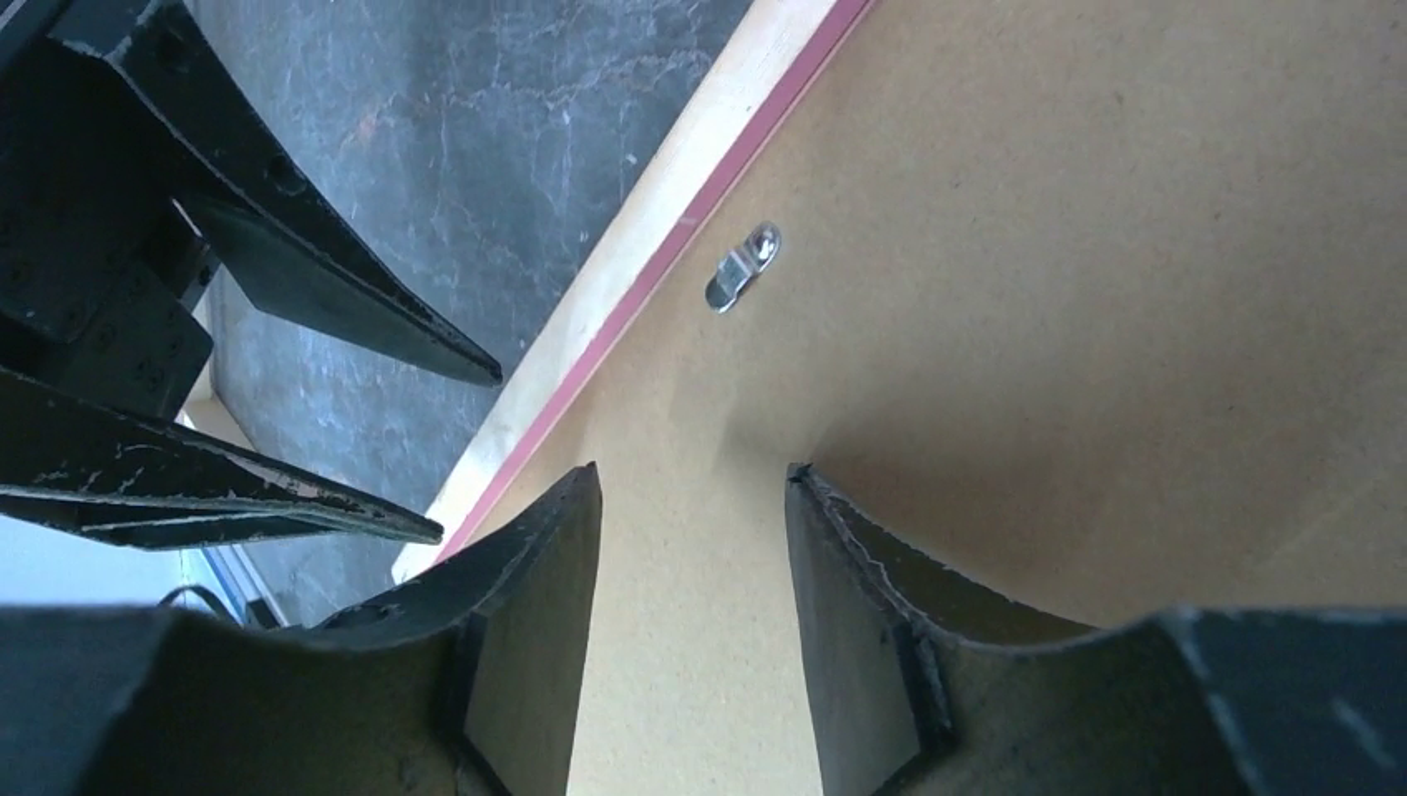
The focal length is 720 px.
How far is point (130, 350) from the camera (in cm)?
17.0
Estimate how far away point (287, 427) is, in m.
0.407
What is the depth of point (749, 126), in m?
0.139
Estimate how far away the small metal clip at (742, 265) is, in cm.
16.4
